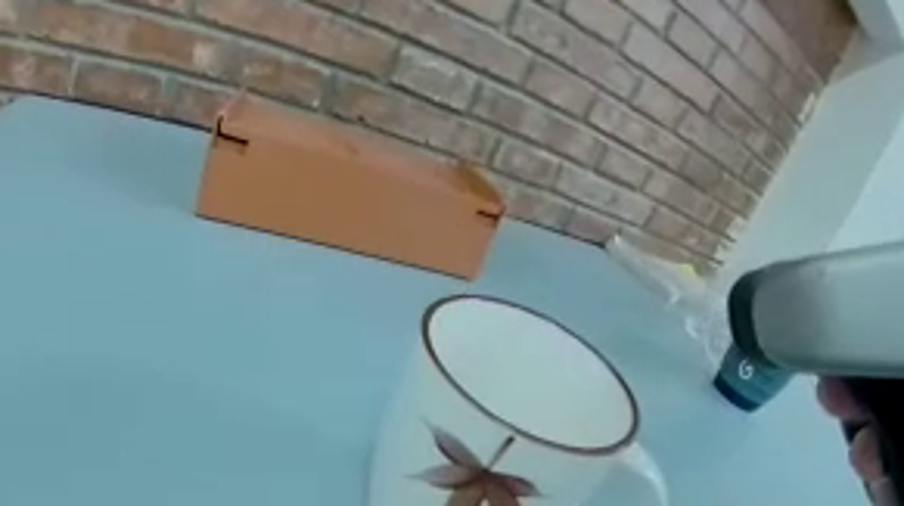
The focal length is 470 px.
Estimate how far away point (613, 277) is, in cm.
65.8
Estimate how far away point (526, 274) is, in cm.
51.2
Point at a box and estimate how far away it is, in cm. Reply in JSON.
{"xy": [346, 187], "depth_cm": 33.9}
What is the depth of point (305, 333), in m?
0.261
